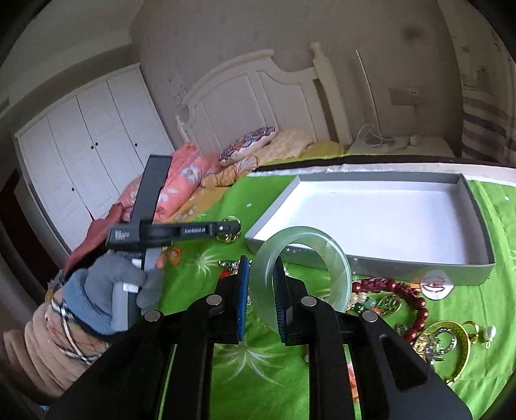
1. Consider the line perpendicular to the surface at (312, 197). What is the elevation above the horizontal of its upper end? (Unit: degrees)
87 degrees
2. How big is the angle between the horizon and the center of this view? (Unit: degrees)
28 degrees
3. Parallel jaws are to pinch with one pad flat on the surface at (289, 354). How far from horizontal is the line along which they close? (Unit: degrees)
90 degrees
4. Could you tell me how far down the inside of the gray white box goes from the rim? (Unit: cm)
3 cm
